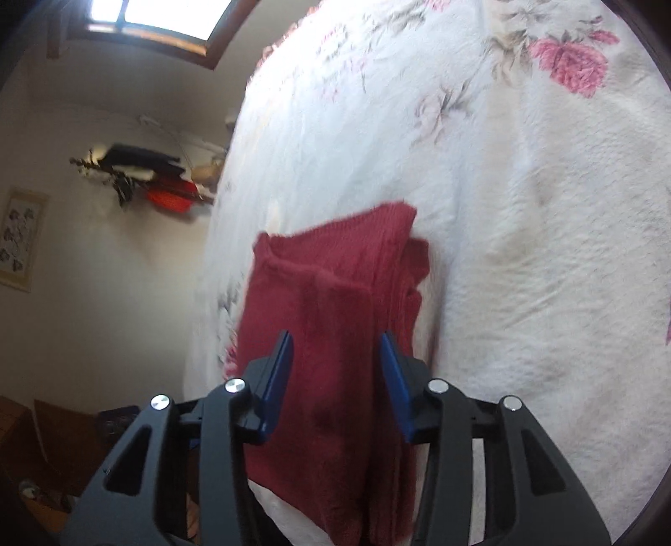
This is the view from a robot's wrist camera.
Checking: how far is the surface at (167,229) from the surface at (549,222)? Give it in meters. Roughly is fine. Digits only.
2.65
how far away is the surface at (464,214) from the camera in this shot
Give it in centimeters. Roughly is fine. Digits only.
18
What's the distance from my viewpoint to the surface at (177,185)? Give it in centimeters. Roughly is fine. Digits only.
186
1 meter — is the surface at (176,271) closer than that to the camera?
no
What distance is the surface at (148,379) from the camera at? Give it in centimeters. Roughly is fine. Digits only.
185
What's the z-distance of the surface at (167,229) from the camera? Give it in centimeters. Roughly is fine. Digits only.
207
